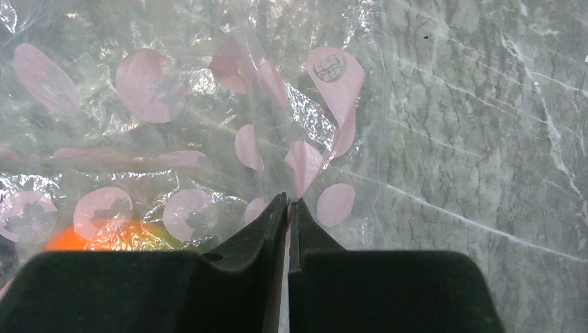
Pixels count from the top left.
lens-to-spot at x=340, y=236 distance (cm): 20.2
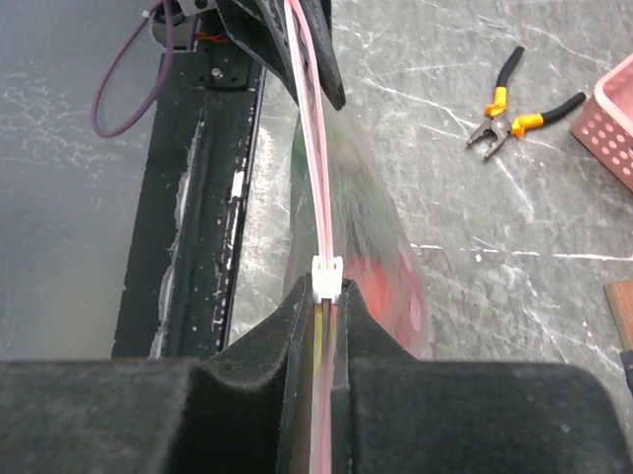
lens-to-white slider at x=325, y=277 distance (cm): 13.2
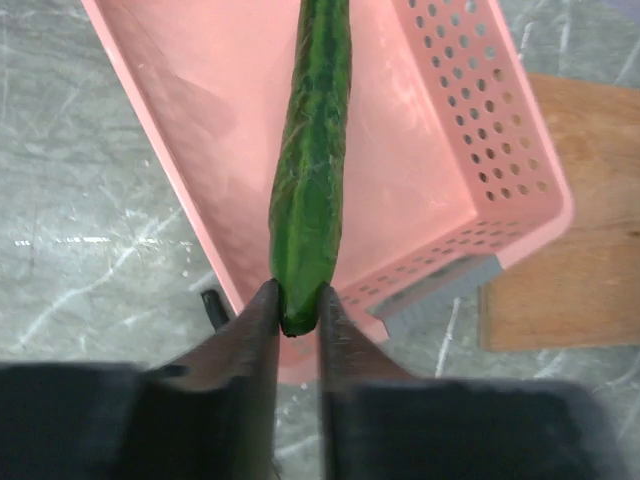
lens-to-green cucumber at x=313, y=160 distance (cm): 15.5
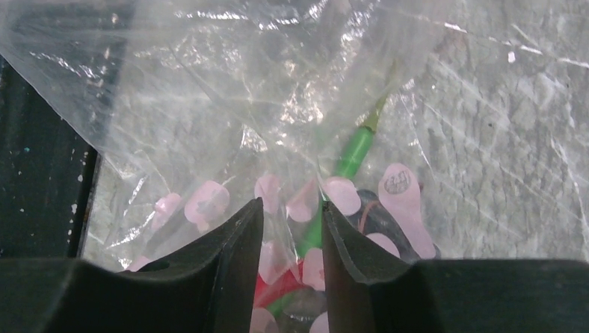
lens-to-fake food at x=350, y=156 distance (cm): 21.6
